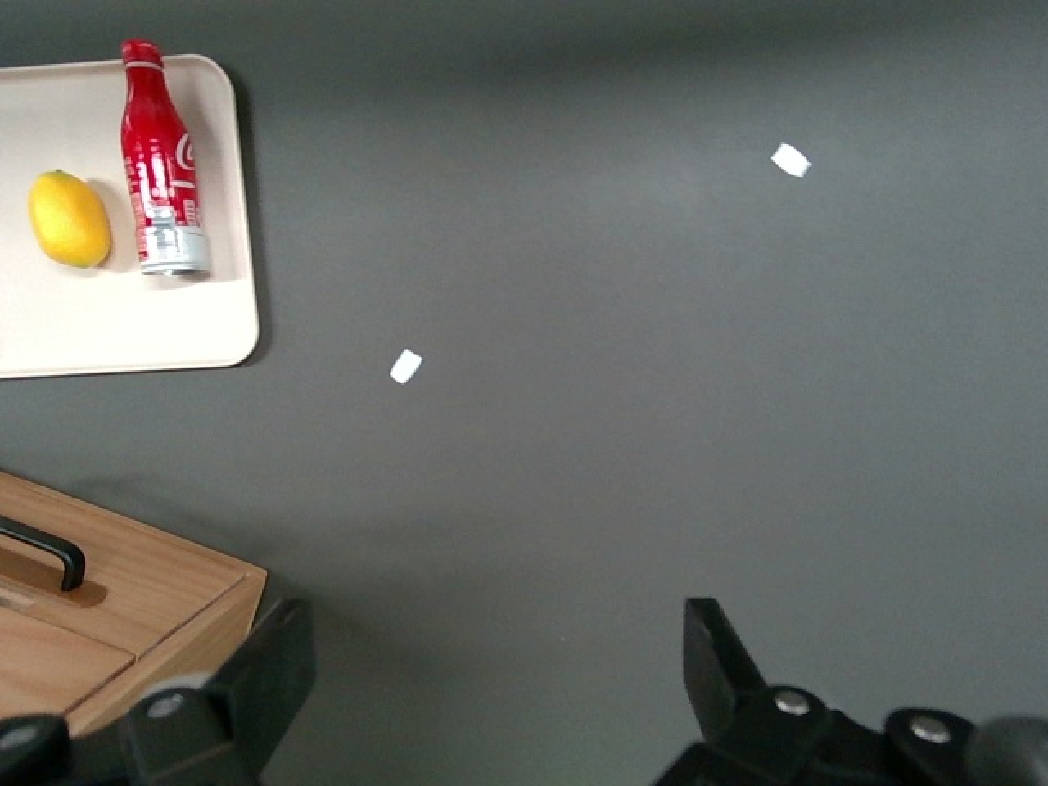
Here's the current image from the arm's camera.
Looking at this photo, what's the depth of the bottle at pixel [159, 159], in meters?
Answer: Estimated at 0.51 m.
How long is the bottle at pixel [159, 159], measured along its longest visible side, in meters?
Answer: It's 0.19 m long.
